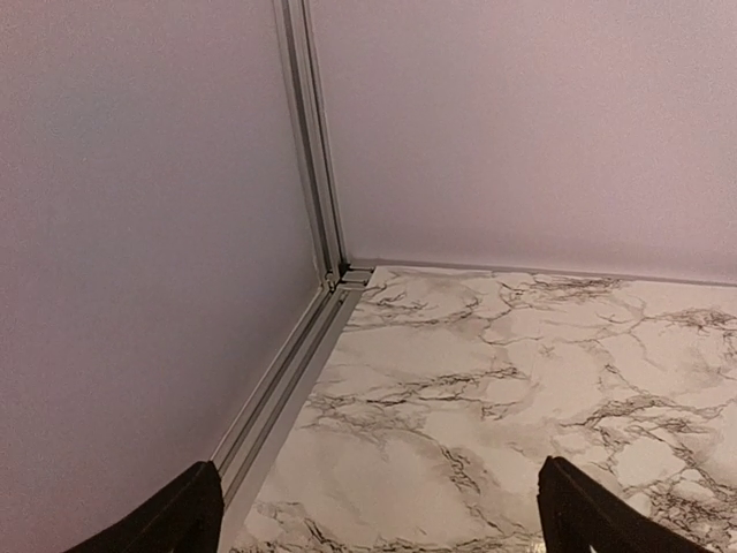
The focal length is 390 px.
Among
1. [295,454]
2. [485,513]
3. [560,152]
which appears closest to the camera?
[485,513]

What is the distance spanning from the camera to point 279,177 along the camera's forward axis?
40.6 cm

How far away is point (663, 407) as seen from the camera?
24.3 cm

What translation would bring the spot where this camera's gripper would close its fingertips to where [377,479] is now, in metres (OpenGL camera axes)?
(0.000, -0.077, -0.145)

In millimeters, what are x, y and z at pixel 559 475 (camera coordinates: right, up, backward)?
(45, -47, -81)

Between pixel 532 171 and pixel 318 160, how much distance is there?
252mm

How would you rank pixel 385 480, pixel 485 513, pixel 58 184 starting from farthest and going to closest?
pixel 385 480 → pixel 485 513 → pixel 58 184

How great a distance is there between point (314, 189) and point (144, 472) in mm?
363

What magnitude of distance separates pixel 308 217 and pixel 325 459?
0.309m

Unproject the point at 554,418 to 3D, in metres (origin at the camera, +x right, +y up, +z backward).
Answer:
(0.134, -0.100, -0.259)

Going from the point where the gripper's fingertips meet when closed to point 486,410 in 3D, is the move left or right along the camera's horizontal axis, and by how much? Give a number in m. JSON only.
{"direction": "right", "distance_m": 0.083}

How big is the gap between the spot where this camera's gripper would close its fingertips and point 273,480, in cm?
18.6

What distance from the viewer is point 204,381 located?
29.7cm

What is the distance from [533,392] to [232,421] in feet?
0.858

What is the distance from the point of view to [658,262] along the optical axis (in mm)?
401

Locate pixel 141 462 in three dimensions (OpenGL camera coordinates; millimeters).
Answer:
(-165, -125, -221)

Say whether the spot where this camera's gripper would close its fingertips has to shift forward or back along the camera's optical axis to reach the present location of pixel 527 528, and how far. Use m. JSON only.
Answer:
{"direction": "forward", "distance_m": 0.100}

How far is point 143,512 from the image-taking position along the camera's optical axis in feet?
0.207

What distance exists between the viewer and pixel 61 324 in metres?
0.170

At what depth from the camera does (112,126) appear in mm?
192

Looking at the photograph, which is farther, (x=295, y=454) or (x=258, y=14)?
(x=258, y=14)

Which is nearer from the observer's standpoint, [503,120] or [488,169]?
[503,120]

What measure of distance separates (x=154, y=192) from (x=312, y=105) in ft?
0.798

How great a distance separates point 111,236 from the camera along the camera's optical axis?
20.3 centimetres

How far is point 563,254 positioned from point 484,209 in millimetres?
114

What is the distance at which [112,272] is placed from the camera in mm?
207
